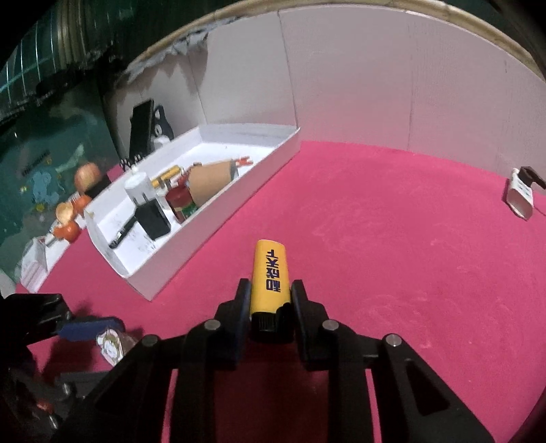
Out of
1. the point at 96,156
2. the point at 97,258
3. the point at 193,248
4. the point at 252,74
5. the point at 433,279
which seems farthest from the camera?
the point at 96,156

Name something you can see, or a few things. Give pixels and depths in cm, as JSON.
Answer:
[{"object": "white box", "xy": [196, 231], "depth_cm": 19.0}, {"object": "yellow tube", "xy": [270, 276], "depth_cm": 12.6}]

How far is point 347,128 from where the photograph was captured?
0.302 meters

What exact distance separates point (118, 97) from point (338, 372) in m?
0.721

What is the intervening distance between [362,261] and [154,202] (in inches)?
8.44

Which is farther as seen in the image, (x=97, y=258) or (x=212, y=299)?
(x=97, y=258)

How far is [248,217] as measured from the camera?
8.90 inches

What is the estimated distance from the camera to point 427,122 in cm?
23.0

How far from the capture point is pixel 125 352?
0.090 metres

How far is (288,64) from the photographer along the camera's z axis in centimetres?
25.8

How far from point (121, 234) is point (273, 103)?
0.318 meters

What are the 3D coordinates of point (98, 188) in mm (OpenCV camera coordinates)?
(-380, -92, 343)

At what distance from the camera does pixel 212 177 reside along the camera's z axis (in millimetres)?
214

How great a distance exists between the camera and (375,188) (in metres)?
0.224

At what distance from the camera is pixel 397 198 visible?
0.205m

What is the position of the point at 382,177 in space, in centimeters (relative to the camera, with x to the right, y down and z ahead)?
(14.2, -6.8, 23.7)

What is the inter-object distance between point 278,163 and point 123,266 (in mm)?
238

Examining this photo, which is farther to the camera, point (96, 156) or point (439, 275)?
point (96, 156)
